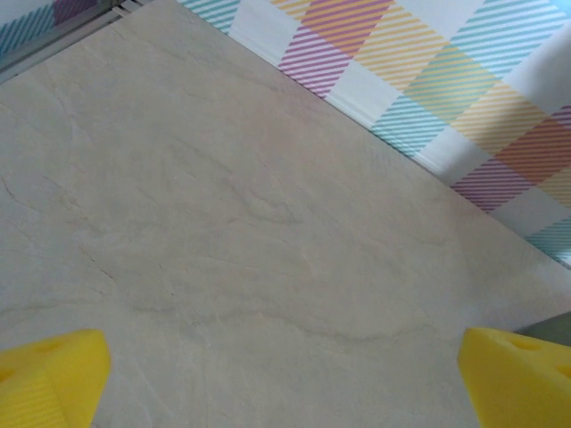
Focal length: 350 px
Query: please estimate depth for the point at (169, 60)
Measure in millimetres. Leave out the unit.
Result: 446
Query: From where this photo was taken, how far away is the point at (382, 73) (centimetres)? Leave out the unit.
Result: 50
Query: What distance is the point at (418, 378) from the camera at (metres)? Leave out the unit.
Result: 0.37
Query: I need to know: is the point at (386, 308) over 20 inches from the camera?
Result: no
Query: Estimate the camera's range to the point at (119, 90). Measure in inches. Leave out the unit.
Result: 15
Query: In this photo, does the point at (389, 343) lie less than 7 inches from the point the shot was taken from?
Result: no
